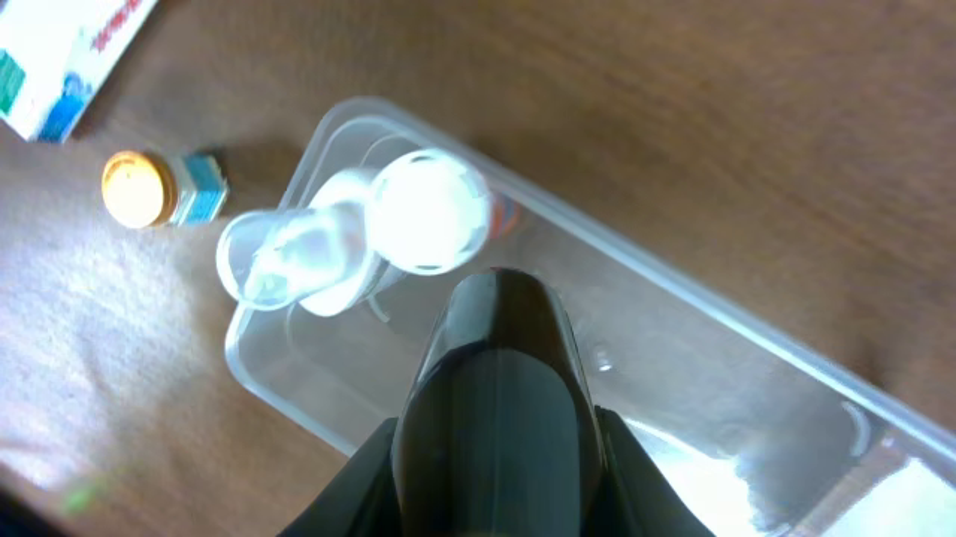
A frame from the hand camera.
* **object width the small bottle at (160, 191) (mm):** 36
